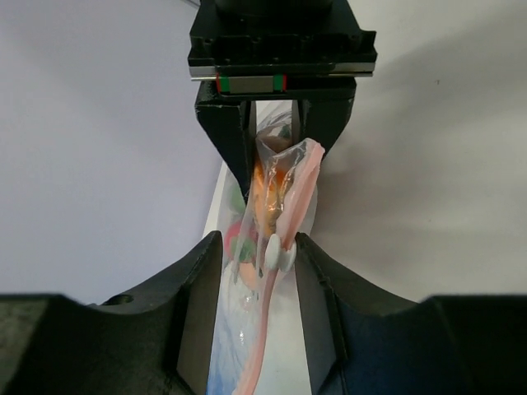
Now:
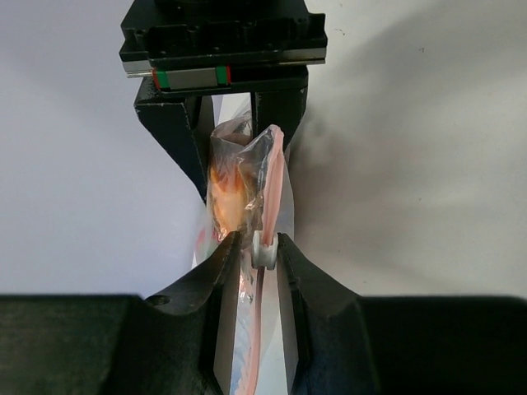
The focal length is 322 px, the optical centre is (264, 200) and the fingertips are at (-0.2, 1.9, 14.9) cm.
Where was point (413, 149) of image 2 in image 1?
[432, 167]
